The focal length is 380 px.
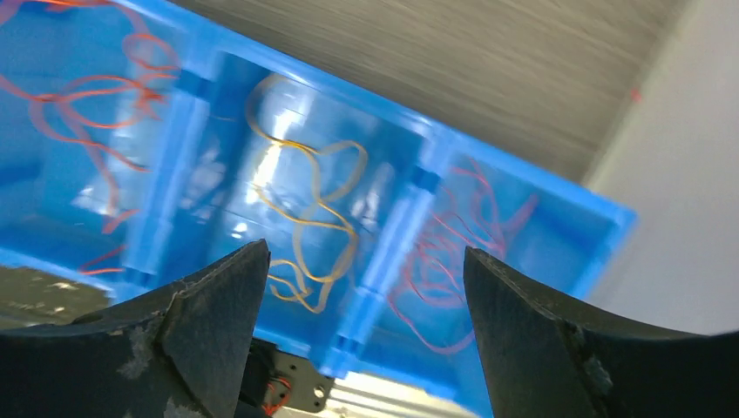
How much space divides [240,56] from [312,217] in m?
0.173

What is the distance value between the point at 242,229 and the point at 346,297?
5.41 inches

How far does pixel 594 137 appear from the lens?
36.3cm

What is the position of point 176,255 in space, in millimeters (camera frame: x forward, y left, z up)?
(284, 148, -34)

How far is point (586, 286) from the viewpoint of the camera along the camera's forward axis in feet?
0.921

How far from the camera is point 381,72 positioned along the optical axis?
33.2 centimetres

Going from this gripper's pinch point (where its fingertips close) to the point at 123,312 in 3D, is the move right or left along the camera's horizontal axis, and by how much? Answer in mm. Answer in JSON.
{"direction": "left", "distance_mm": 50}

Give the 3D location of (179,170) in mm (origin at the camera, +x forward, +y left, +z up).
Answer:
(235, 121, 25)

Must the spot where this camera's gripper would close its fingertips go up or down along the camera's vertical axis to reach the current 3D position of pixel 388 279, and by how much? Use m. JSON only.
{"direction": "down", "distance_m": 0.032}

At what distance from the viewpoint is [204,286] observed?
98 millimetres

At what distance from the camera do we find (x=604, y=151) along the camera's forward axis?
1.207ft

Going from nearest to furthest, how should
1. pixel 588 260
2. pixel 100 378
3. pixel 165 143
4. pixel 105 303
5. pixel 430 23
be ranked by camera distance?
1. pixel 100 378
2. pixel 165 143
3. pixel 588 260
4. pixel 430 23
5. pixel 105 303

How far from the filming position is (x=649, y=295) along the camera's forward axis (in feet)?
1.045

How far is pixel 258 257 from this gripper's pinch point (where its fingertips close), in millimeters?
40

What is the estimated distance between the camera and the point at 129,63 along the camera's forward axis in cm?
31.1

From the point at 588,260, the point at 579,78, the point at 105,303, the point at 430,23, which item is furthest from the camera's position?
the point at 105,303

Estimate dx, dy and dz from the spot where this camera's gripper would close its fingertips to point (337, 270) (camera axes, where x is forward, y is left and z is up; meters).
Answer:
(0.206, 0.029, -0.040)

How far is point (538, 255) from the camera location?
33.2 centimetres

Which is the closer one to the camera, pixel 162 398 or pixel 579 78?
pixel 162 398

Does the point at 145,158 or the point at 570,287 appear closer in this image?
the point at 570,287

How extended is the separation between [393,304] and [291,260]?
0.115m

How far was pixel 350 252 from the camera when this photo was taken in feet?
1.127

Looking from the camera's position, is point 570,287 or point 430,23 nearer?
point 570,287

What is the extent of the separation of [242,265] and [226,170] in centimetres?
23.2

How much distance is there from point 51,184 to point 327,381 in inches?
12.97

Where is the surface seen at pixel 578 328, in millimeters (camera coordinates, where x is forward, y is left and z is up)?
(69, -38, -22)

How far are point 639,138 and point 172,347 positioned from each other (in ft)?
1.381
